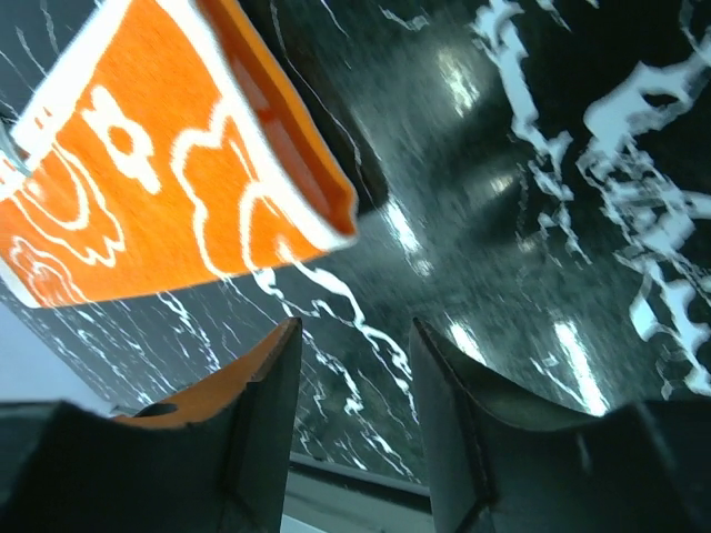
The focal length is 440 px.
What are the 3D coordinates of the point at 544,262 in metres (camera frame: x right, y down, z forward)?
(0.061, -0.003, 0.143)

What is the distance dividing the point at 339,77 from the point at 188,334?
273 millimetres

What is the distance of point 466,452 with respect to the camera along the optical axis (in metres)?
0.07

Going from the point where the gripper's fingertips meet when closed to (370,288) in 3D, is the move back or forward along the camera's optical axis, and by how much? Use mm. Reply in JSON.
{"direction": "forward", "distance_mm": 47}

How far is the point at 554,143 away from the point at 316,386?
220mm

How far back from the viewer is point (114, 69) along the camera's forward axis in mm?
181

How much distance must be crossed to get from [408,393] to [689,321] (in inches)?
5.45

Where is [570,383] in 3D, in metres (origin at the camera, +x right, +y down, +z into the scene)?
(0.083, 0.044, 0.171)

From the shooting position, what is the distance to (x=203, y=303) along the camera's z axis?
29.8 centimetres

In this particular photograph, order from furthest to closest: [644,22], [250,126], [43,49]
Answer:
[43,49] → [250,126] → [644,22]

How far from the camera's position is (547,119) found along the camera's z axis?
11.6 centimetres

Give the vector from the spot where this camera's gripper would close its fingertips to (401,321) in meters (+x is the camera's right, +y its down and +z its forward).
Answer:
(0.021, 0.004, 0.051)

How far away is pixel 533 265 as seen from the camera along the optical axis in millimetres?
146

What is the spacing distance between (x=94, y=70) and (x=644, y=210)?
0.721 feet

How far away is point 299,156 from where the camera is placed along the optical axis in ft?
0.50

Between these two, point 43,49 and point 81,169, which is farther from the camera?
point 81,169

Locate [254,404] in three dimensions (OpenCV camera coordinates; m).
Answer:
(-0.020, 0.025, 0.081)

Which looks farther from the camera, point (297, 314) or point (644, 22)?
point (297, 314)

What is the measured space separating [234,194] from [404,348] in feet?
0.35

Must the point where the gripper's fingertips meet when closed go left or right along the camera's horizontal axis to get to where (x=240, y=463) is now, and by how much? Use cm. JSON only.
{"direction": "left", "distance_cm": 1.8}

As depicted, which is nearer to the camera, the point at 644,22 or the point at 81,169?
the point at 644,22

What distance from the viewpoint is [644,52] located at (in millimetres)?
97

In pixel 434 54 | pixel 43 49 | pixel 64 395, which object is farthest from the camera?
pixel 64 395

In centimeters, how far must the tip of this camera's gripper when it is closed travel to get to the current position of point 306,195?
4.9

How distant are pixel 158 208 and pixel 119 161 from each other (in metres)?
0.03

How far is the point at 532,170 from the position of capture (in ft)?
0.41

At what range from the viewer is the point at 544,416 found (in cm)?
6.7
